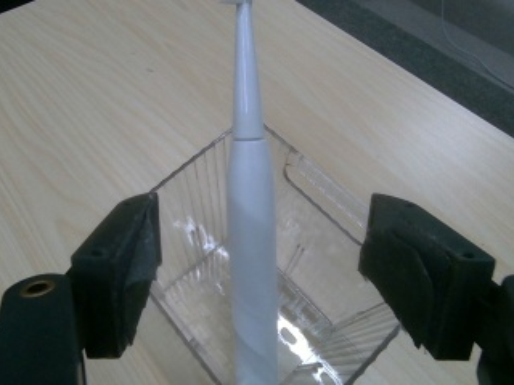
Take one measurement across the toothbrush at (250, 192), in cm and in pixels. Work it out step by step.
Physical span ~ 2.2 cm
Opposite edges: (226, 193), (273, 192)
Span in pixels = sqrt((273 - 226)**2 + (193 - 192)**2) = 47 px
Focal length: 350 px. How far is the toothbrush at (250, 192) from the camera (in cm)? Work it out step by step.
Distance from the camera = focal length * physical span / span in pixels = 350 * 2.2 / 47 = 16.4 cm
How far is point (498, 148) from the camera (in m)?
0.314
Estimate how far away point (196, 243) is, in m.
0.230
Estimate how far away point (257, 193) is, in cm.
16.0
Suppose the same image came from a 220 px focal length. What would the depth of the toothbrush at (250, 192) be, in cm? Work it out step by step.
Distance from the camera = focal length * physical span / span in pixels = 220 * 2.2 / 47 = 10.3 cm
